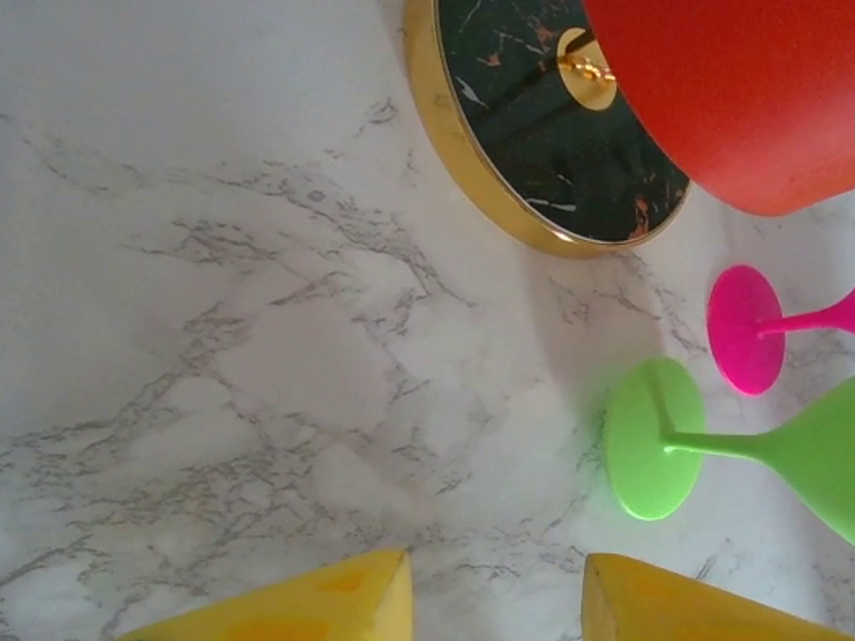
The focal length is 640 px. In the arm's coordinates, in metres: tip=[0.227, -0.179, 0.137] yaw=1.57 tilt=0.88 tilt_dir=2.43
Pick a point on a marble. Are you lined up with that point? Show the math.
Marble: pixel (271, 361)
Going straight down, the gripper lands at: (247, 514)
Gap right in the image ≈ 0.005 m
Gap up in the image ≈ 0.049 m
Image right, in the arm's axes = (cos(yaw), sin(yaw)) = (cos(1.57), sin(1.57)) = (0.001, 1.000)
Image up, in the arm's axes = (-sin(yaw), cos(yaw)) = (-1.000, 0.001)
Move = gap right * image right + gap up * image up = 0.005 * (0.001, 1.000) + 0.049 * (-1.000, 0.001) = (-0.049, 0.005) m
Goal = tip + move = (0.227, -0.179) + (-0.049, 0.005) = (0.178, -0.174) m
Distance to move = sqrt((-0.049)^2 + 0.005^2) = 0.049 m
Lined up (within 0.02 m)? 0.049 >= 0.02, so no
